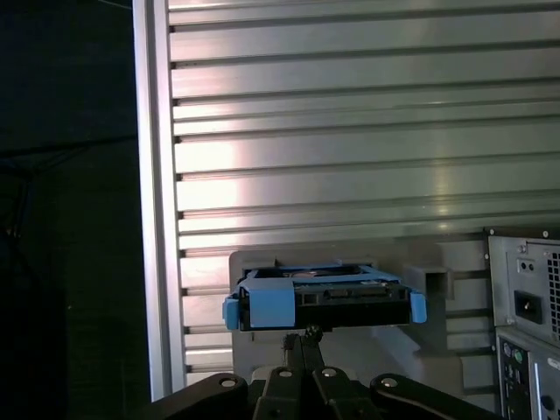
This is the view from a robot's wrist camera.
Question: The point at (215,255) or the point at (70,61), which one's closer?
A. the point at (70,61)
B. the point at (215,255)
Answer: B. the point at (215,255)

Question: Estimate the distance between the camera and the point at (478,191).
A. 8 cm
B. 13 cm
C. 36 cm
D. 22 cm
Answer: C. 36 cm

Question: Taking 70 cm as the threshold, is the point at (89,233) beyond it from the camera?
A. No
B. Yes
Answer: B. Yes

Question: Judging from the image, how far is the point at (511,204) from the point at (273,241)?
A. 25 cm
B. 52 cm
Answer: A. 25 cm

Question: What depth would a depth sensor at the camera report for the point at (53,120)?
A. 119 cm
B. 235 cm
Answer: A. 119 cm

